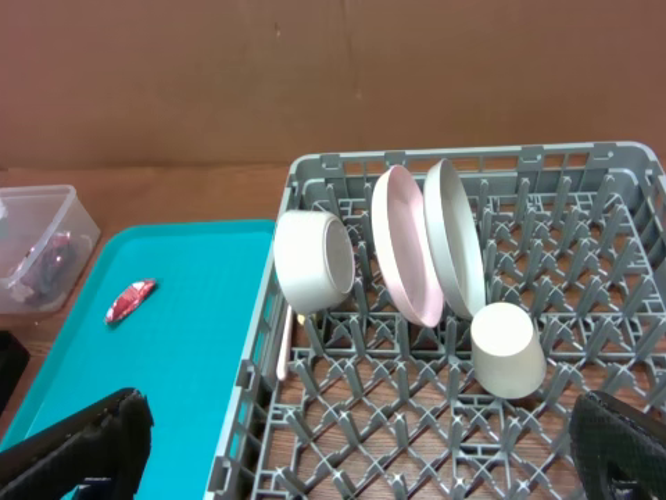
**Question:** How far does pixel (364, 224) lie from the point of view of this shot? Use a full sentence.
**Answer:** Pixel (364, 224) has a depth from the camera of 65 cm.

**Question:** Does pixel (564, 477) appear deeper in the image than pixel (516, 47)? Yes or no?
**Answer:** no

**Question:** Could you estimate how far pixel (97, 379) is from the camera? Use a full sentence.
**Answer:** The distance between the lens and pixel (97, 379) is 60 cm.

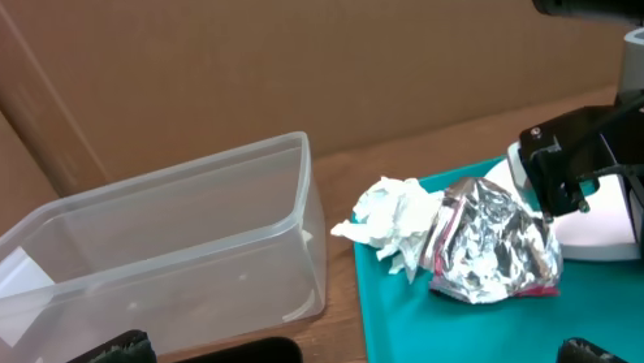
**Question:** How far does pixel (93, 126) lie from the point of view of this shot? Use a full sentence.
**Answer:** Pixel (93, 126) has a depth from the camera of 68 cm.

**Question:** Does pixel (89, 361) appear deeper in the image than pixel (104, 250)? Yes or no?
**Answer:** no

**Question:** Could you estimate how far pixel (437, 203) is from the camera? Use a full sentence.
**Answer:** The distance between the lens and pixel (437, 203) is 33 cm.

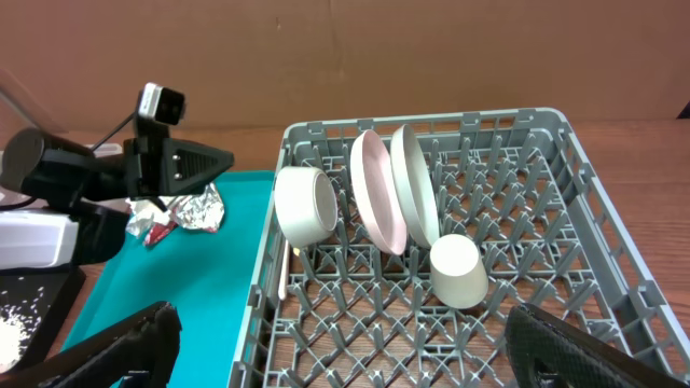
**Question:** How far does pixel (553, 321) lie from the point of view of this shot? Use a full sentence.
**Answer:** Pixel (553, 321) has a depth from the camera of 8 cm.

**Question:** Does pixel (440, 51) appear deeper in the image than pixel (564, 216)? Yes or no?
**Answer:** yes

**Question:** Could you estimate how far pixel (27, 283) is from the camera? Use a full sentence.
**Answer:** The distance between the lens and pixel (27, 283) is 60 cm.

